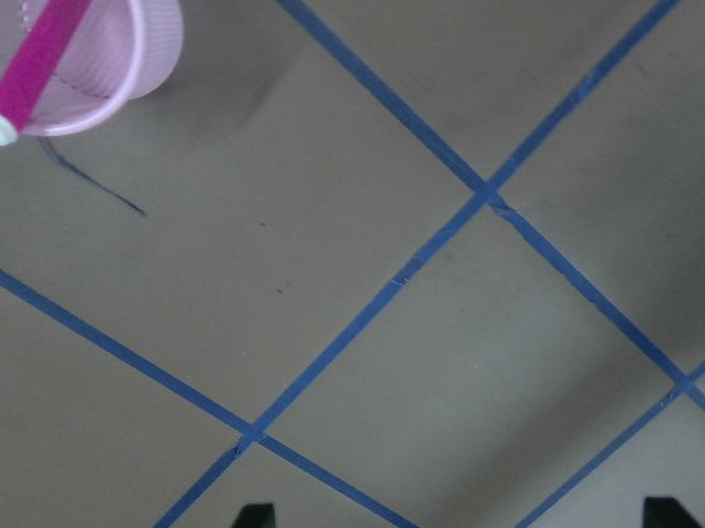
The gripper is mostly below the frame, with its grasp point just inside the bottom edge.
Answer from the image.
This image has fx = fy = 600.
Input: what correction lines the end effector up with the pink cup? horizontal and vertical
A: right by 0.18 meters, up by 0.17 meters
B: left by 0.18 meters, up by 0.17 meters
C: left by 0.18 meters, down by 0.17 meters
D: right by 0.18 meters, down by 0.17 meters
Output: B
Input: Estimate the distance between the fingertips and the pink pen.
A: 0.24 meters
B: 0.44 meters
Output: A
Input: How much reach is still needed along the approach axis to get level with the pink cup?
A: 0.18 meters
B: 0.29 meters
Output: A
